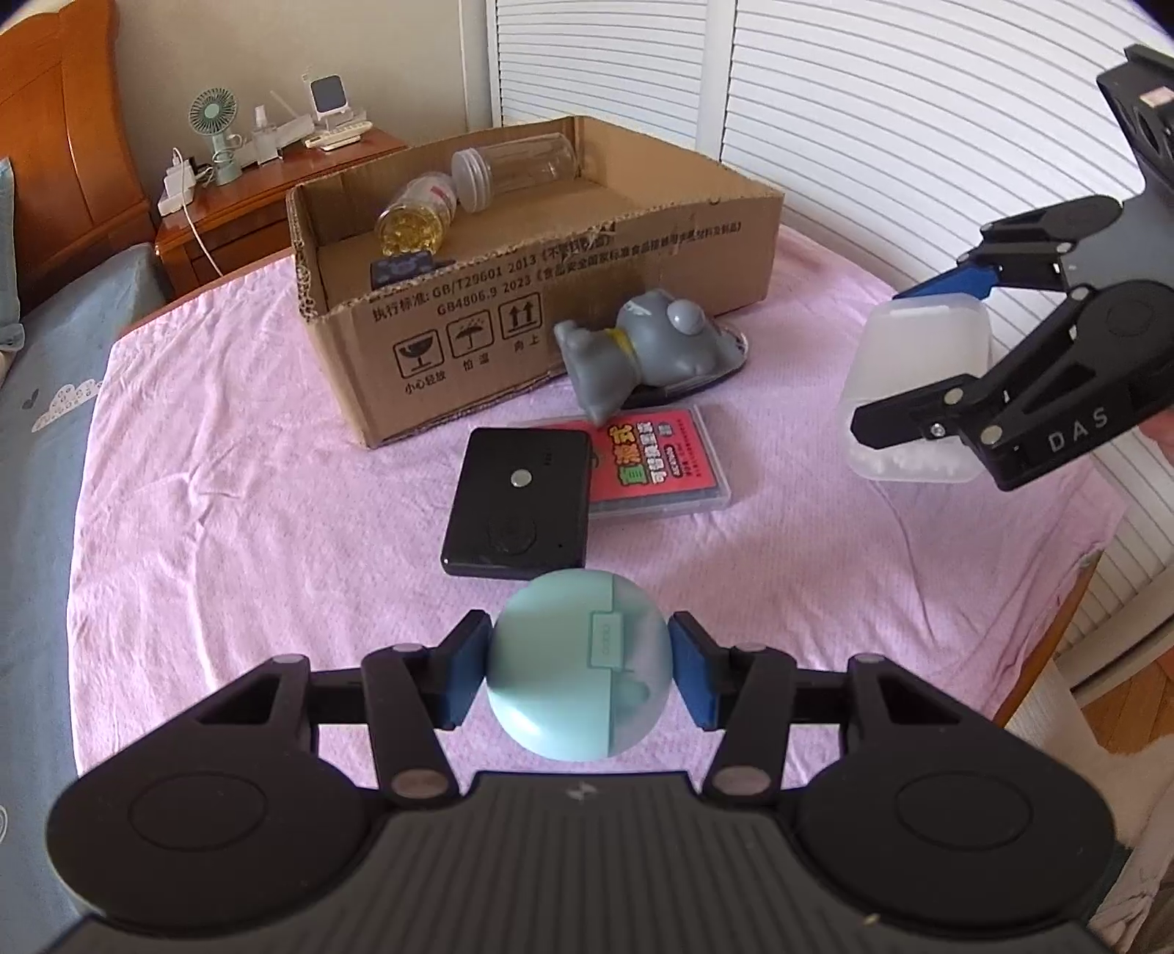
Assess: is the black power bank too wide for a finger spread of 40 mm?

yes

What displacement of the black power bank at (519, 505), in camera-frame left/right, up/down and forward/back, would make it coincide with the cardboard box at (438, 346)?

left 38 mm, up 67 mm, forward 21 mm

